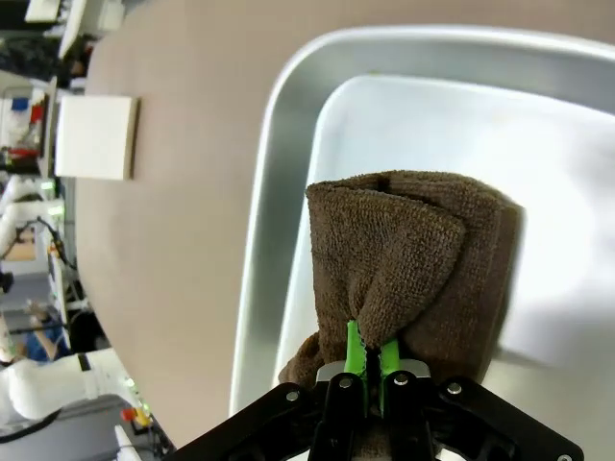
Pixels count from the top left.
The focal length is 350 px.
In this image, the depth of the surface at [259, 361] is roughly 218mm.
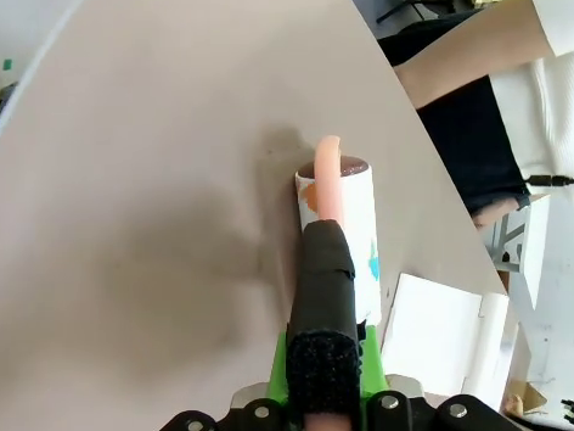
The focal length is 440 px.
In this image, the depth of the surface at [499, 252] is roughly 1458mm.
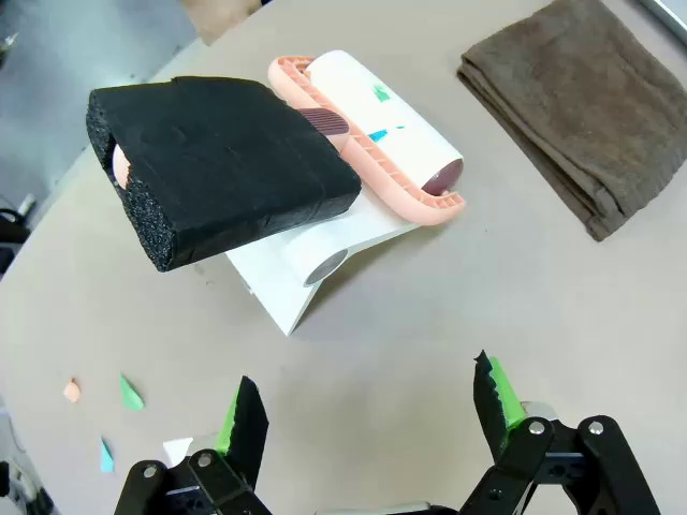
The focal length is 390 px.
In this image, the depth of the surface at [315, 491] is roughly 234mm.
